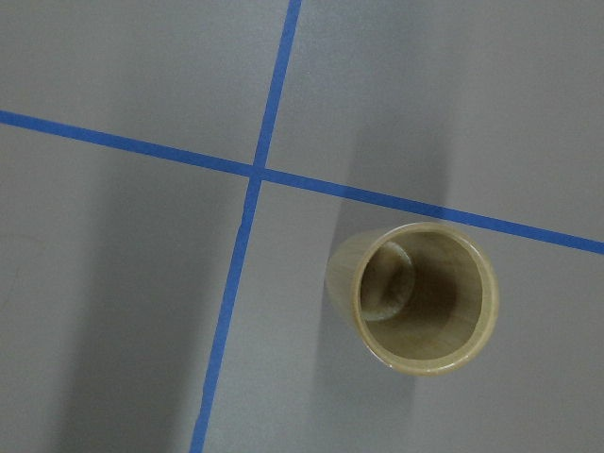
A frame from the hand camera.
**What's the distance to point 92,387 from the camera position (centimetres)? Digits only.**
34.4

**Could you estimate how far point 229,367 is from the camera (centimetres)? Digits only.**
35.1

**Report the point-to-point distance between point 482,134 and point 481,43. I need it in centimetres. Digits only.**
7.7

**At what distance from the camera does point 25,335 appear (centimetres)? Digits only.**
34.2

**Find the distance between point 481,43 and the camera. I need it in centimetres. Digits only.**
37.0

**Quick one: depth of point 320,291 (centimetres)? Digits only.**
35.7

**Now find how far point 229,367 is from point 368,55. I need it in centimetres. Digits only.**
28.1

**Give the depth of point 482,134 relative to the camera. I need it in centimetres. Digits only.**
36.8

